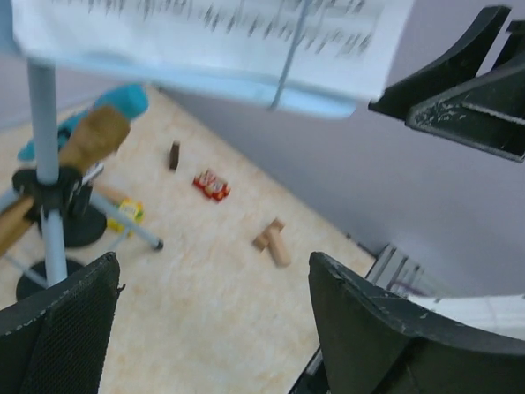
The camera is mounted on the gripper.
Prompt: If the image were mirrored left to right before planning, on which side, right or left, would the tripod at (56,185) appear?
A. left B. right
Response: B.

Prompt: Looking at this photo, which side of the page at (228,37) holds the tripod at (56,185), right or left?
A. right B. left
Response: B.

Prompt: If each object's y is its pixel distance from the top edge of the image, which is nearer zero, the page at (228,37) or the tripod at (56,185)?
A. the page B. the tripod
Response: A.

Prompt: Which side of the photo, top or bottom, should a crop start from so that the tripod at (56,185) disappears before the page at (228,37)?
A. bottom B. top
Response: A.

Prompt: At a constant speed, which of the tripod at (56,185) or the page at (228,37) would the camera reach sooner if heading straight for it?
A. the page B. the tripod
Response: A.

